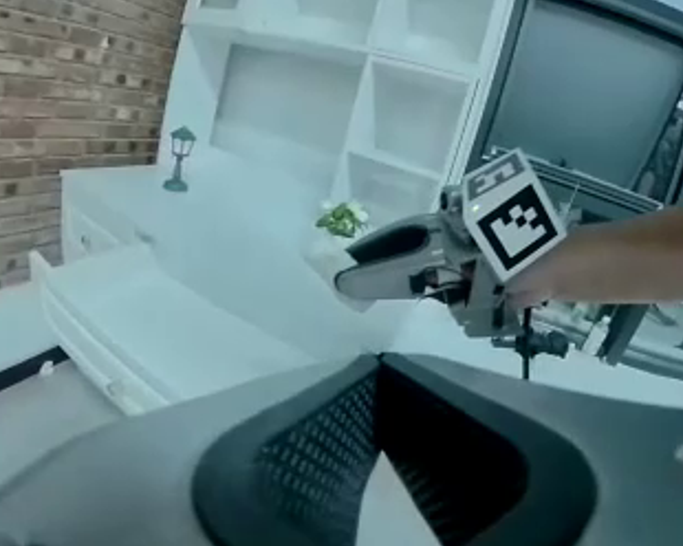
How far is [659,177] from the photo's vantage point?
3.432 ft

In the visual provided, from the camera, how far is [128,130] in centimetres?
104.1

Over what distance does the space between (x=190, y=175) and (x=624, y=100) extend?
1.796 metres

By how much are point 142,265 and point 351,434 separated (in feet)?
2.575

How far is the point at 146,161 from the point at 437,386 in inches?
56.31

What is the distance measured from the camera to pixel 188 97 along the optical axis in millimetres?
1056

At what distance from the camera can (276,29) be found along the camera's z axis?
789 mm

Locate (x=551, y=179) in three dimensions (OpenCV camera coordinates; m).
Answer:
(0.846, -0.347, 1.148)

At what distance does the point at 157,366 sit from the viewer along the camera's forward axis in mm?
540

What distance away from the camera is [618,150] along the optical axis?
112.7 centimetres

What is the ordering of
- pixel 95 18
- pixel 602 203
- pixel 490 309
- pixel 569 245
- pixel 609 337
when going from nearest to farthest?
pixel 569 245
pixel 490 309
pixel 95 18
pixel 602 203
pixel 609 337

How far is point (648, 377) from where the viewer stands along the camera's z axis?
4.128ft

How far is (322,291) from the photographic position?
26.44 inches

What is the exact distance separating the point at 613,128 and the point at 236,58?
5.429 ft

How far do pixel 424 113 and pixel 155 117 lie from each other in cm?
102.2

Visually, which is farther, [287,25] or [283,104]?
[283,104]

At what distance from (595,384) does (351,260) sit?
1422 mm

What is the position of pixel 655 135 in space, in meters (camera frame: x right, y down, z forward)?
(1.393, -0.538, 1.026)

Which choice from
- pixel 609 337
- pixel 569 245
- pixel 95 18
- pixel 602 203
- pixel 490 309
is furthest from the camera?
pixel 609 337

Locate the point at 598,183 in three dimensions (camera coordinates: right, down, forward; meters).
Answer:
(1.032, -0.317, 1.087)

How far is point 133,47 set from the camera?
2.861 ft

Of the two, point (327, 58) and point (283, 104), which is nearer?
point (327, 58)

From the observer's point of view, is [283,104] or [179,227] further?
[283,104]
